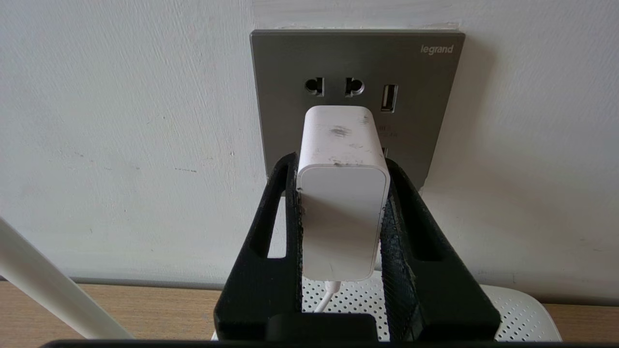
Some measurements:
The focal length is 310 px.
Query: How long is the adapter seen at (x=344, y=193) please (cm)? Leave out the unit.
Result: 7.2
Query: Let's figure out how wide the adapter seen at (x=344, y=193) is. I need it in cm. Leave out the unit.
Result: 2.8
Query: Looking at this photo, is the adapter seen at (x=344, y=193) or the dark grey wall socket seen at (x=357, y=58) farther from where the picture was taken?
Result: dark grey wall socket
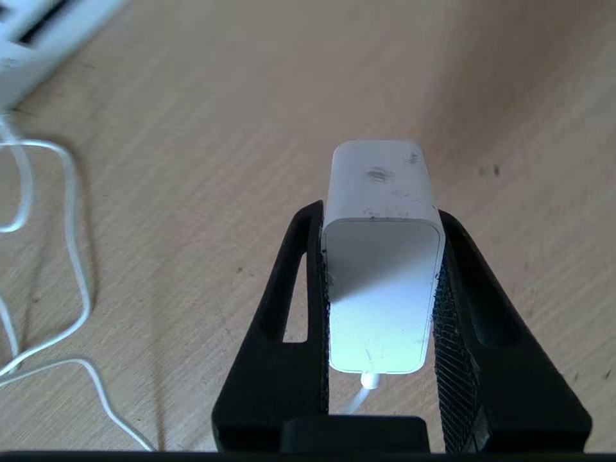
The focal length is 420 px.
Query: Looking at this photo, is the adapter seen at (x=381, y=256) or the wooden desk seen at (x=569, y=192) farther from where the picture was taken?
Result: wooden desk
